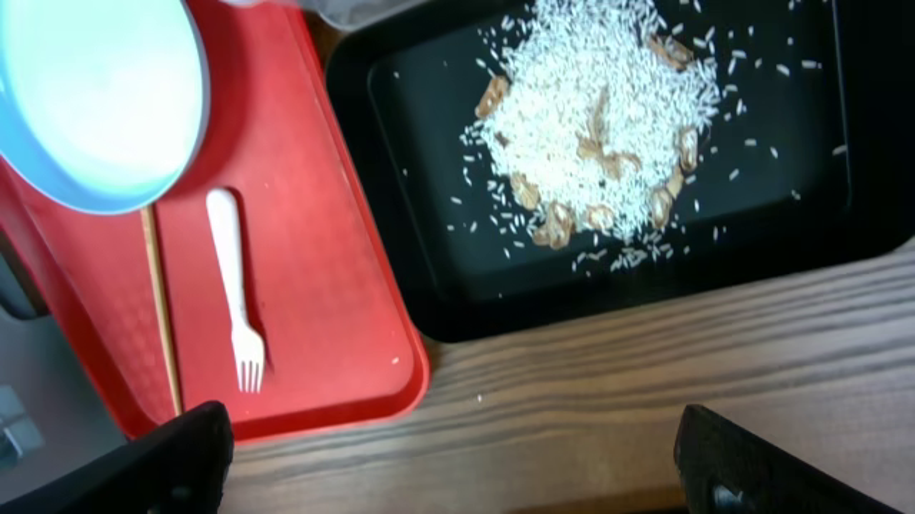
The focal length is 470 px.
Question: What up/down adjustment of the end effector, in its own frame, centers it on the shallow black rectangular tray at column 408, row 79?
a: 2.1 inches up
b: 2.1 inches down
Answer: a

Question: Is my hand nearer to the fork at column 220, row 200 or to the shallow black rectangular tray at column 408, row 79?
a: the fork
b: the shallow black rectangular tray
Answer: b

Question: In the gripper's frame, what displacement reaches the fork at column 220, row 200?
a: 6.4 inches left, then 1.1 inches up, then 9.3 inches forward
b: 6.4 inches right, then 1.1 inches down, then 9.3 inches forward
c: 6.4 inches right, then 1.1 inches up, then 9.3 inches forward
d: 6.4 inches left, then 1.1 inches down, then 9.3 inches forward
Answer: d

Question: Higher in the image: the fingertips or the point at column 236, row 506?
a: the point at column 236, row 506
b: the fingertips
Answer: b

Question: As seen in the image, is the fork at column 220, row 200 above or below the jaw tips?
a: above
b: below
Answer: a

